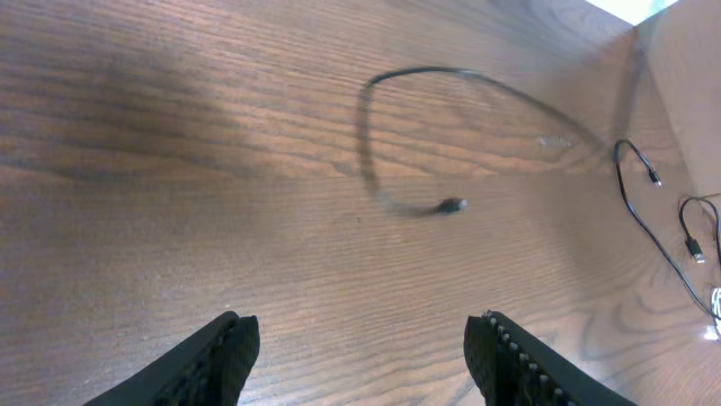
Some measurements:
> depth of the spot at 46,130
20.0 cm.
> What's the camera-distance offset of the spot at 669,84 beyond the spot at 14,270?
60.3 cm.
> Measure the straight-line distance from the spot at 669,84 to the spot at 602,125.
35.9 cm.
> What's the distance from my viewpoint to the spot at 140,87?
23.2 cm.
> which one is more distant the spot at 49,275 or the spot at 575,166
The spot at 575,166.
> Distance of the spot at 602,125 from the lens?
58.9 cm.
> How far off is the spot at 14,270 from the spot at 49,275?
1.4 cm.
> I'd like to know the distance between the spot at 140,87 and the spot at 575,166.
51.8 cm.
